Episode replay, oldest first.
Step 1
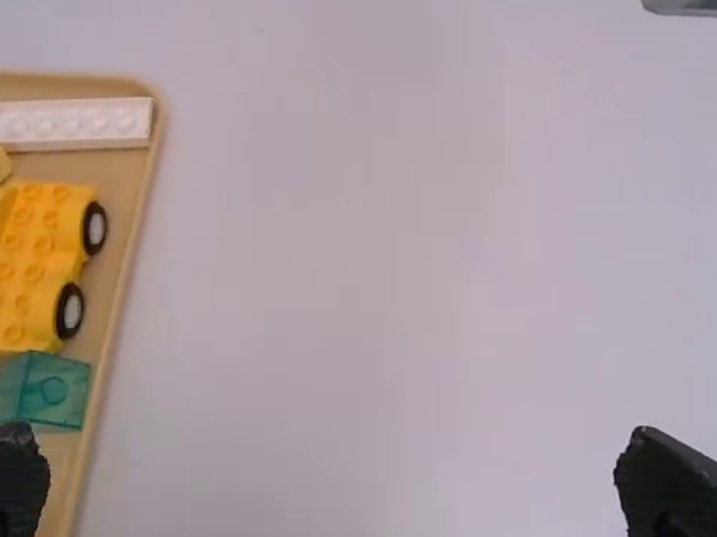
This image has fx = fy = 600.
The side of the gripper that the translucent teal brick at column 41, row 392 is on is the left.
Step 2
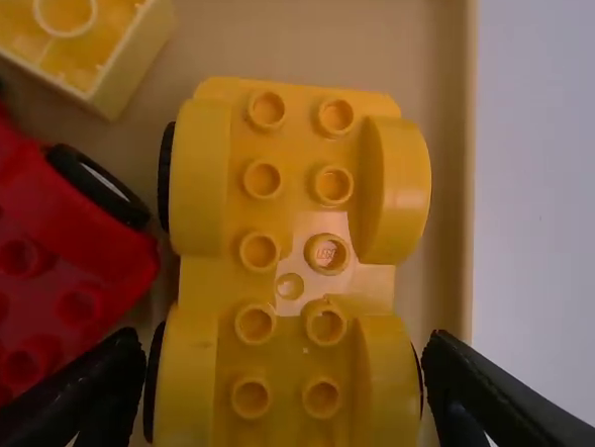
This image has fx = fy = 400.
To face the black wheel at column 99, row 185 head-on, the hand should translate 4 centimeters to the left and 4 centimeters up.
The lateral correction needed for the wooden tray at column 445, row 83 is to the right.
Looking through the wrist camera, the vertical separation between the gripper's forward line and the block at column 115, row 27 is 7 centimeters up.
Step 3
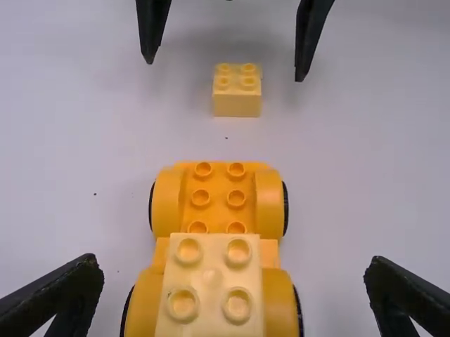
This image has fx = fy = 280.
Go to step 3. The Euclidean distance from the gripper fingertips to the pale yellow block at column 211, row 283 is 1 centimeter.
